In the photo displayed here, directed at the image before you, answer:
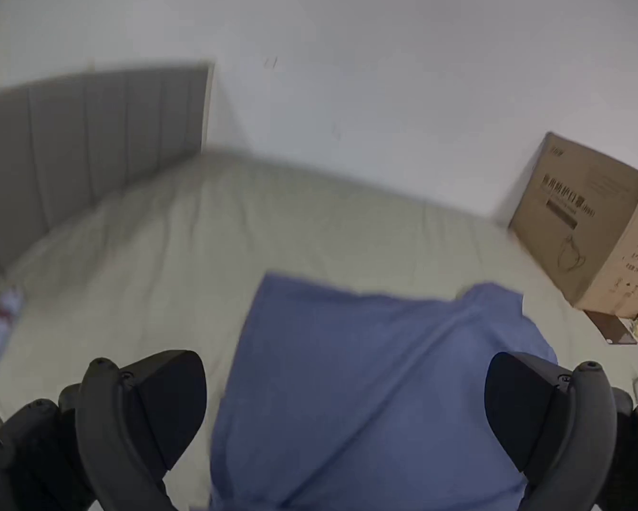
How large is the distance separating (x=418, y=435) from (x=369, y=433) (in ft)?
0.235

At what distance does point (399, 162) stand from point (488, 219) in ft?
1.632

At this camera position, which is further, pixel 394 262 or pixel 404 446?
pixel 394 262

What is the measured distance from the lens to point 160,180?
2.536 feet

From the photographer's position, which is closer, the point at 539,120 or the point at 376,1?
the point at 376,1

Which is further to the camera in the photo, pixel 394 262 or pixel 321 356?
pixel 394 262

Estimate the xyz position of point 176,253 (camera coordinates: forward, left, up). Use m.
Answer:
(0.525, 0.299, -0.001)

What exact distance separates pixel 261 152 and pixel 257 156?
0.91 inches

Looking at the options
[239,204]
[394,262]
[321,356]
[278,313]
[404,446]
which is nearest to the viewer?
[404,446]

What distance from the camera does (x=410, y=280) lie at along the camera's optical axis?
59.9 centimetres

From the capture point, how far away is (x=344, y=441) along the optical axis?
30.0cm

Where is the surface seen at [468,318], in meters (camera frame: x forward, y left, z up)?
(0.522, -0.321, -0.145)

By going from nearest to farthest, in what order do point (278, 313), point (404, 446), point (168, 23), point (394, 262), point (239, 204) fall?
point (404, 446) → point (278, 313) → point (394, 262) → point (239, 204) → point (168, 23)

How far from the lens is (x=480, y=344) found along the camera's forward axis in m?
0.463

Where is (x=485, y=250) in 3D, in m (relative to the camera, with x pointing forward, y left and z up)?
(0.803, -0.559, 0.005)

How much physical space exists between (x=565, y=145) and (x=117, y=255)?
1500 mm

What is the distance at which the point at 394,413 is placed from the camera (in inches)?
13.38

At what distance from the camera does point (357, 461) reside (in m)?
0.278

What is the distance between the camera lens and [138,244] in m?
0.518

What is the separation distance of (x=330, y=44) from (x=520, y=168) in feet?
3.241

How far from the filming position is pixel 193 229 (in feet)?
1.970

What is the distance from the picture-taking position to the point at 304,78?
0.914 m

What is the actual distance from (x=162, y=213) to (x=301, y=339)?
0.485 meters
